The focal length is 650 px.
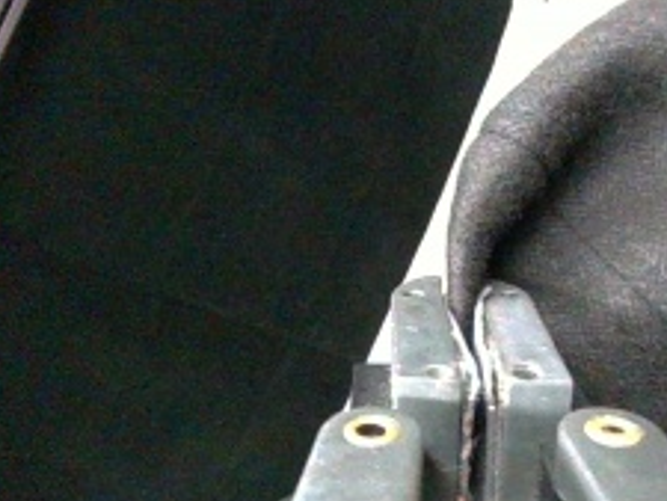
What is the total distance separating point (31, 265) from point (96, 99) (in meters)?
0.290

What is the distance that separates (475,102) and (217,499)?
105.1cm

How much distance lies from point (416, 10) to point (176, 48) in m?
0.500

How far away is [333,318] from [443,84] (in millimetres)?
564

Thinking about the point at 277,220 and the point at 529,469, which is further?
the point at 277,220

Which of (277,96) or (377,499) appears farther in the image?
(277,96)

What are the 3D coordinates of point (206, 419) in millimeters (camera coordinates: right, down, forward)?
(-257, 348, 1336)

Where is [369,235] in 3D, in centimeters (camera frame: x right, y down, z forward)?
(8.2, -3.1, 140.9)

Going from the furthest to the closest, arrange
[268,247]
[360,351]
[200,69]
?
[360,351]
[268,247]
[200,69]

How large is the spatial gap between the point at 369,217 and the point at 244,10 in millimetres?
476

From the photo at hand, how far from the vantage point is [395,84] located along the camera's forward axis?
53.06 inches

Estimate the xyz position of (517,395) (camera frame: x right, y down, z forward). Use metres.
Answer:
(0.023, 0.018, 0.077)

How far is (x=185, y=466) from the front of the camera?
4.414 feet

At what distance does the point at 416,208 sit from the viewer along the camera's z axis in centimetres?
145.2

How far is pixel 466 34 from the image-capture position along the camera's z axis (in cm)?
140.6

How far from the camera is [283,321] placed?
1361mm

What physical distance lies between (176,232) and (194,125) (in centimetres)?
19.3

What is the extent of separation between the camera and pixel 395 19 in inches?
51.68

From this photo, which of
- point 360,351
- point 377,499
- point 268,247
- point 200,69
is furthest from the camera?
point 360,351

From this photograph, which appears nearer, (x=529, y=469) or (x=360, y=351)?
(x=529, y=469)

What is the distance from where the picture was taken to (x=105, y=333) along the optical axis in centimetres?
119.2

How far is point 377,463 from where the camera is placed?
0.067 m

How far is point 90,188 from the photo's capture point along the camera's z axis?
1.117m
